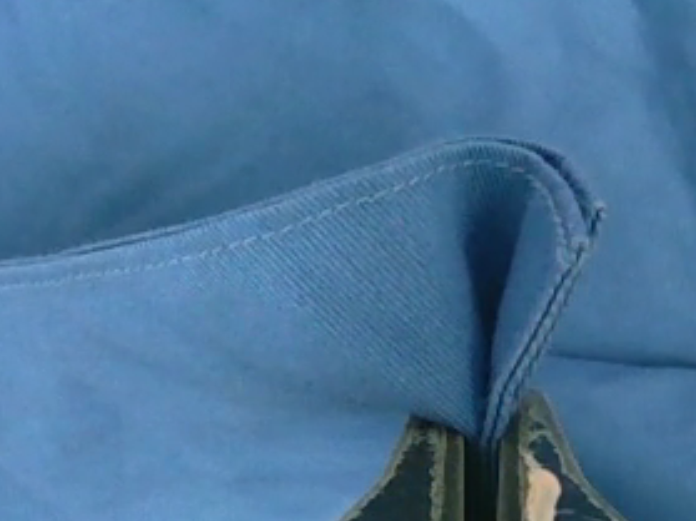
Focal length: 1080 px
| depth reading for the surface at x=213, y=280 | 163 millimetres. |
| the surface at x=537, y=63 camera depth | 276 millimetres. |
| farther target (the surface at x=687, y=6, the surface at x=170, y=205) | The surface at x=170, y=205. |
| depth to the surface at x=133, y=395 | 196 millimetres. |
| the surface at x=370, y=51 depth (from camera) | 291 millimetres. |
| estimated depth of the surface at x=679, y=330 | 270 millimetres. |
